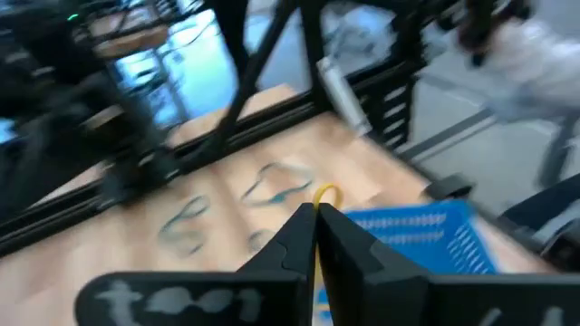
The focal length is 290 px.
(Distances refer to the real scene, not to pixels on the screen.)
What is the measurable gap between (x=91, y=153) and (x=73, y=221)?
0.280 metres

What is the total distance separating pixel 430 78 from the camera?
90.20 inches

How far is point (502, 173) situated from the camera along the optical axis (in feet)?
4.732

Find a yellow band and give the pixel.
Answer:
[323, 190]

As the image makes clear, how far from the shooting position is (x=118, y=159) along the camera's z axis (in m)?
0.456

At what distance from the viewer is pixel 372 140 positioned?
1.624ft

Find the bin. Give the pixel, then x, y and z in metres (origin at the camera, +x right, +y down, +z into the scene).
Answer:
[412,237], at (0.135, 0.080, 0.328)

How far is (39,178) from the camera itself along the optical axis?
237mm

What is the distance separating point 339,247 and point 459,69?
8.921ft

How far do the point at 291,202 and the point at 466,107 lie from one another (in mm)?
1938

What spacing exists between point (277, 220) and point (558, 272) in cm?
30.5

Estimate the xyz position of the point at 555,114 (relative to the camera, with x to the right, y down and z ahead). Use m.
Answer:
(0.563, -0.110, 0.621)

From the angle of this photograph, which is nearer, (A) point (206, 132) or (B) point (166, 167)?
(B) point (166, 167)

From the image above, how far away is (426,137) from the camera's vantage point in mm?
1765

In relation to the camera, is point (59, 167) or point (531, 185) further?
point (531, 185)

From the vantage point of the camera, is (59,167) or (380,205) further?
(380,205)

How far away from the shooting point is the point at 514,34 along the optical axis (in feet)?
1.664

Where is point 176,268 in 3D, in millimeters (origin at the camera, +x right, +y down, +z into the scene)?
(-148, 131, 374)

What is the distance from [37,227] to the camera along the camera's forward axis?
18.40 inches
